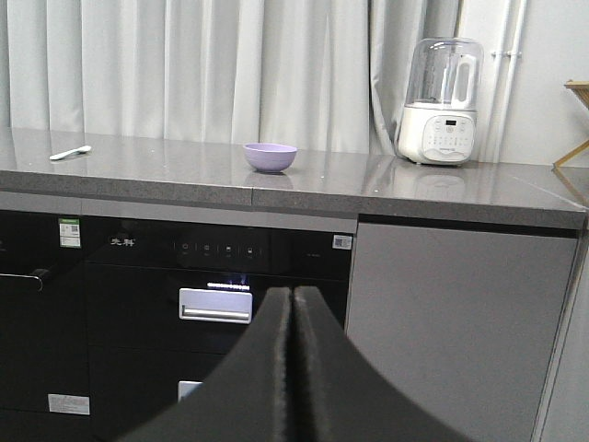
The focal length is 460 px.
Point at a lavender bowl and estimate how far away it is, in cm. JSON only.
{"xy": [269, 157], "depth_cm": 107.5}
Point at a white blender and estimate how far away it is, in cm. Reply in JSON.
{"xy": [439, 102], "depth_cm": 138.5}
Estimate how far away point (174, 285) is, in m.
1.039
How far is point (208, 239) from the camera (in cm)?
100.6
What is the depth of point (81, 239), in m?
1.014
